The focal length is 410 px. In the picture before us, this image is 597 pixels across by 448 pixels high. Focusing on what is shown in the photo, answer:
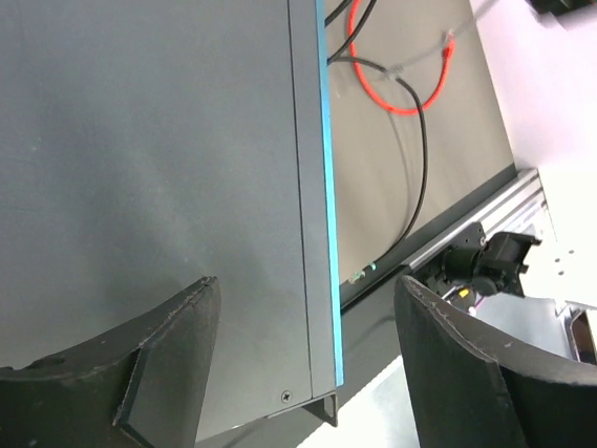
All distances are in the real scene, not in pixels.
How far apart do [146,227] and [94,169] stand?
2.7 centimetres

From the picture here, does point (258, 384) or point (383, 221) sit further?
point (383, 221)

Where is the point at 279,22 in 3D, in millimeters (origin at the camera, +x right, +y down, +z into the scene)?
(-8, -90, 184)

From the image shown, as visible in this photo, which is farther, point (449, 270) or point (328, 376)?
point (449, 270)

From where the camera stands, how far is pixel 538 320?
0.82m

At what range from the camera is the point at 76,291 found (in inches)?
5.54

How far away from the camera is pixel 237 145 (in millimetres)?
174

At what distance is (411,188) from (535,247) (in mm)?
194

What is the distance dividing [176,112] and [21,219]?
0.215ft

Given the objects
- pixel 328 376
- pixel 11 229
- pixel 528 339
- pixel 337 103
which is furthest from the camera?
pixel 528 339

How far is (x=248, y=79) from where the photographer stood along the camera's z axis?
176 mm

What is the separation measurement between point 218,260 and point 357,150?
0.45m

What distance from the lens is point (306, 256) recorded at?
0.19 m

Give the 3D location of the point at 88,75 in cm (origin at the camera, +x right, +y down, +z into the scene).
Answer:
(-7.3, -5.2, 14.3)

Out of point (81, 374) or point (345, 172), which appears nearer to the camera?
point (81, 374)

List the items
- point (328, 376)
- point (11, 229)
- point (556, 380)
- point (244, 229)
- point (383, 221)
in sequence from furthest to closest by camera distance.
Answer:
1. point (383, 221)
2. point (328, 376)
3. point (244, 229)
4. point (11, 229)
5. point (556, 380)

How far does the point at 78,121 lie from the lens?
0.14 m

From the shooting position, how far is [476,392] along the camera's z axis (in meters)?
0.08

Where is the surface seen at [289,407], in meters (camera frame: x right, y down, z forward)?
(-0.004, 0.085, 0.187)

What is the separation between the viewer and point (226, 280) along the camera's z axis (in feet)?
0.56

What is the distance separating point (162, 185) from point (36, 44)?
0.195 ft

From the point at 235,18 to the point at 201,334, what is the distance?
12.9cm

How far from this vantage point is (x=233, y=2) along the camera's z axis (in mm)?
172
